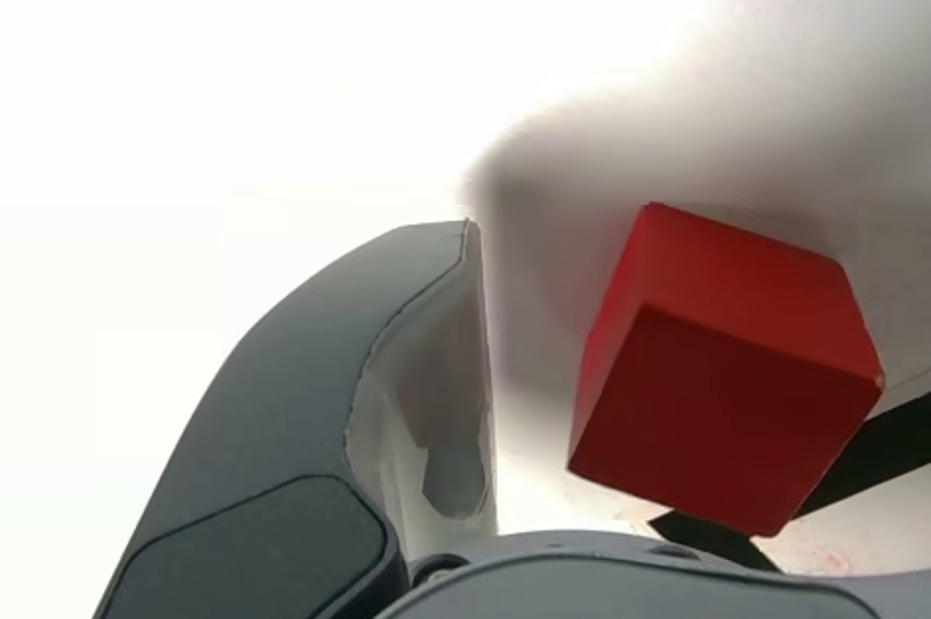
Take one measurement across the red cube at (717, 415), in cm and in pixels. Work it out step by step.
True size ≈ 5.4 cm
Endpoints: (685, 513), (775, 242)
Size in the image = √((775 - 685)² + (513 - 242)²) = 286 px
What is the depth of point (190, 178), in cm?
17.3
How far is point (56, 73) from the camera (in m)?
0.17
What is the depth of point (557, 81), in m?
0.14
